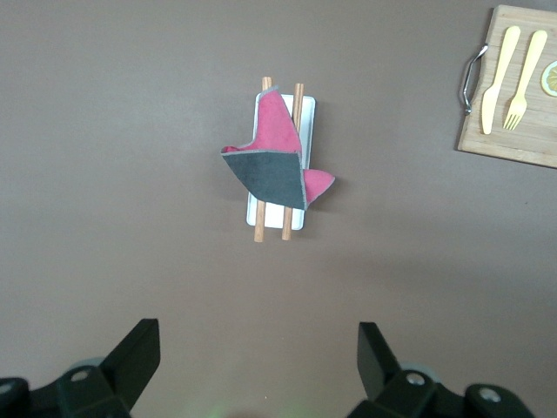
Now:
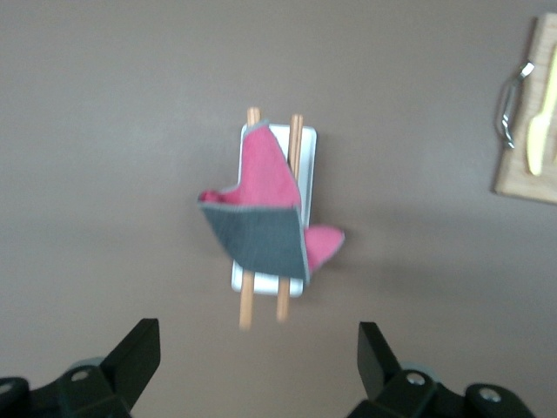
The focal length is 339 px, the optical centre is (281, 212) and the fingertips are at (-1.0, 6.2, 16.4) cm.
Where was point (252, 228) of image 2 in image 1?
[264, 166]
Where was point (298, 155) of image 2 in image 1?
[299, 114]
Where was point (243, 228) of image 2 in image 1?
[258, 166]
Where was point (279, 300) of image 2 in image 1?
[284, 224]
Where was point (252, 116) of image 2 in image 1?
[266, 82]
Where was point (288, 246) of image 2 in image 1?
[291, 181]
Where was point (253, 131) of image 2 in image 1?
[266, 94]
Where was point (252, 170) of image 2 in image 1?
[265, 123]
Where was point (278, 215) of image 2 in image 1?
[284, 157]
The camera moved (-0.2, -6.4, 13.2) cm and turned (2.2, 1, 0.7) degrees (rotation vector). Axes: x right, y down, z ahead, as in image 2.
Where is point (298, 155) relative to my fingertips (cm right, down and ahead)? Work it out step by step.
In image 1: (299, 114)
Lens distortion: small
Without the rotation = (299, 114) rotated by (-2.2, -1, -0.7) degrees = (292, 128)
Disparity in y = 128 - 155 = -27 px
Pixels from centre = 128 - 212 = -84 px
Depth = (focal length · move down - pixels from centre · move ahead) / disparity = (339 · (-6.4) - (-84) · 13.2) / (-27) = (-2169.6 - (-1108.8)) / (-27) = -1060.8 / (-27) = 39.3 cm
Right of the camera = (x - centre x) · depth / focal length = (298 - 281) · 39.3 / 339 = 2.0 cm
Down from the camera = (y - centre y) · depth / focal length = (155 - 212) · 39.3 / 339 = -6.6 cm
From the fingertips = (right, down, depth) - fingertips = (2.0, -6.6, 39.3) - (-1.0, 6.2, 16.4) = (3.0, -12.8, 22.9) cm
If I closed now, would that point be between the fingertips? no
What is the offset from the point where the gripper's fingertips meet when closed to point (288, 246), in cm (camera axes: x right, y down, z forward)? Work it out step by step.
In image 1: (291, 181)
Lens distortion: small
Without the rotation = (291, 181) rotated by (-2.2, -1, -0.7) degrees = (285, 194)
Disparity in y = 194 - 246 = -52 px
Pixels from centre = 194 - 212 = -18 px
Depth = (focal length · move down - pixels from centre · move ahead) / disparity = (339 · (-6.4) - (-18) · 13.2) / (-52) = (-2169.6 - (-237.6)) / (-52) = -1932 / (-52) = 37.2 cm
Right of the camera = (x - centre x) · depth / focal length = (288 - 281) · 37.2 / 339 = 0.8 cm
Down from the camera = (y - centre y) · depth / focal length = (246 - 212) · 37.2 / 339 = 3.7 cm
From the fingertips = (right, down, depth) - fingertips = (0.8, 3.7, 37.2) - (-1.0, 6.2, 16.4) = (1.8, -2.5, 20.8) cm
If I closed now, would that point be between the fingertips? no
